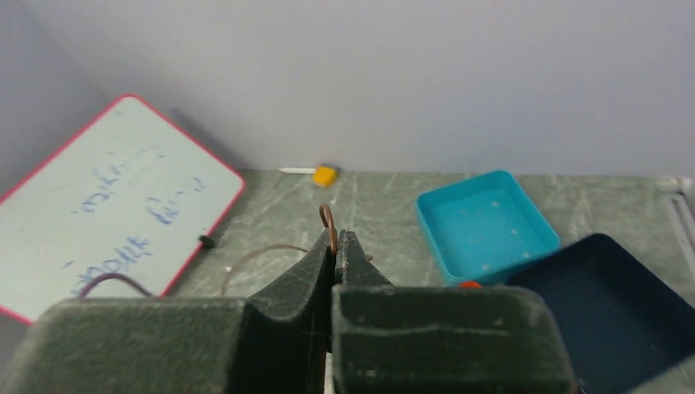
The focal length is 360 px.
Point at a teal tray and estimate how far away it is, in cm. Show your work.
Location: (488, 231)
Edges: (432, 252), (534, 205)
Size in the image = √((534 − 432)² + (252 − 205)²) = 112 px
Real size ≈ 19.4 cm
Distance = focal length × real size / size in the image = 360 × 19.4 / 112 = 62.4 cm
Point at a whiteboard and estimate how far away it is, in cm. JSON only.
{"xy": [114, 207], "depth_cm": 65.6}
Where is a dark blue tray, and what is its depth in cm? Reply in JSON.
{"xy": [626, 319], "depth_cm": 50.6}
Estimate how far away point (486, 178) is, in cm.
66.6
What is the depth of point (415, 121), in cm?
67.7
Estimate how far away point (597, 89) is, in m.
0.549
